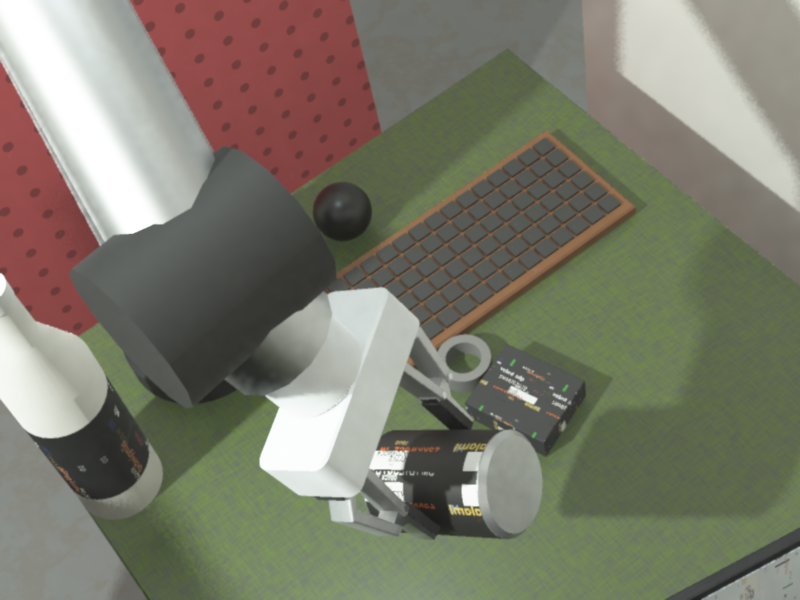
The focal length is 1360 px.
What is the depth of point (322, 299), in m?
0.82
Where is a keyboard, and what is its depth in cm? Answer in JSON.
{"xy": [491, 239], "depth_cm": 126.6}
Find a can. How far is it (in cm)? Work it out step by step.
Position in the image: (463, 479)
Opposite edges: (456, 430), (456, 535)
Apparent span = 535 - 430 = 105 px
Physical span ≈ 7.1 cm
Depth = focal length × physical span / apparent span = 1360 × 7.1 / 105 = 92.0 cm
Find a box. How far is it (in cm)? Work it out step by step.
Position in the image: (526, 398)
Opposite edges: (483, 377), (568, 420)
Apparent span = √((568 - 483)² + (420 - 377)²) = 95 px
Physical span ≈ 8.1 cm
Depth = focal length × physical span / apparent span = 1360 × 8.1 / 95 = 116.0 cm
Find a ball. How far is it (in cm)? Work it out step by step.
Position in the image: (342, 211)
Opposite edges: (313, 211), (371, 211)
Apparent span = 371 - 313 = 58 px
Physical span ≈ 5.5 cm
Depth = focal length × physical span / apparent span = 1360 × 5.5 / 58 = 129.0 cm
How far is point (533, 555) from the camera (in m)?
1.10
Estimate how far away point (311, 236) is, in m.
0.77
